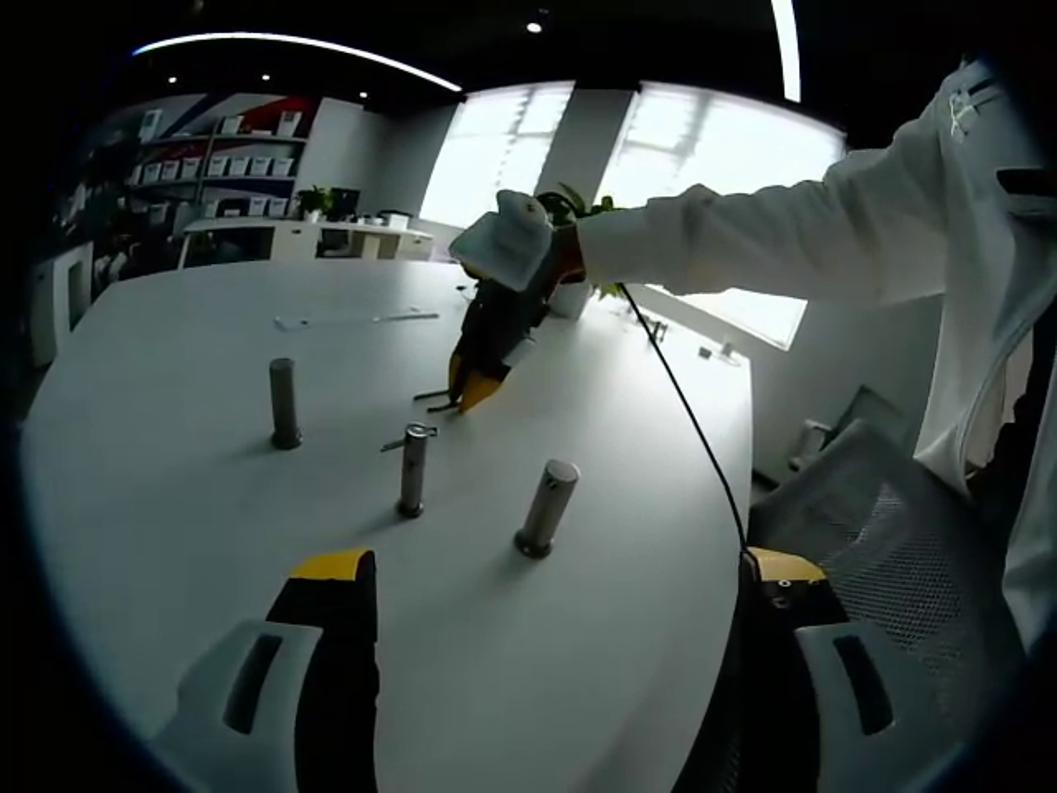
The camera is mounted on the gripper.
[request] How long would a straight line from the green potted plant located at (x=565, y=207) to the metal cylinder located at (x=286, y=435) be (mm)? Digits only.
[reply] 836
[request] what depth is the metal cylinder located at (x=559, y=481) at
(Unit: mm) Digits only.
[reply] 184
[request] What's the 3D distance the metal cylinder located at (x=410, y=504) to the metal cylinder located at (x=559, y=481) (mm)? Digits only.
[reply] 97
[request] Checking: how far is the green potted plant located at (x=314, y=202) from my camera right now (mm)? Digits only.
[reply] 2211
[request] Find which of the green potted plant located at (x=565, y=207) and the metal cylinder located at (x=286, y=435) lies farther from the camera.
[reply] green potted plant
